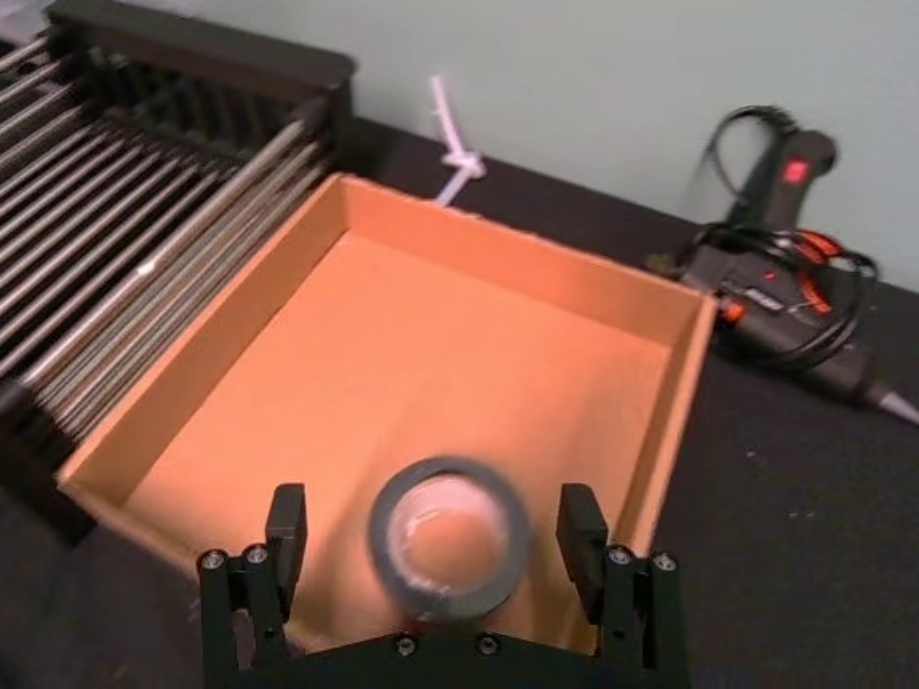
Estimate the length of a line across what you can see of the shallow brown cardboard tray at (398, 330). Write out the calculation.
Actual size ≈ 20.1 cm
Opposite edges: (165, 355), (656, 516)
Size in pixels = sqrt((656 - 165)^2 + (516 - 355)^2) = 517 px
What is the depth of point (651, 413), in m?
0.28
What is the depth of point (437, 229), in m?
0.33
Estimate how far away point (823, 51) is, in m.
0.28
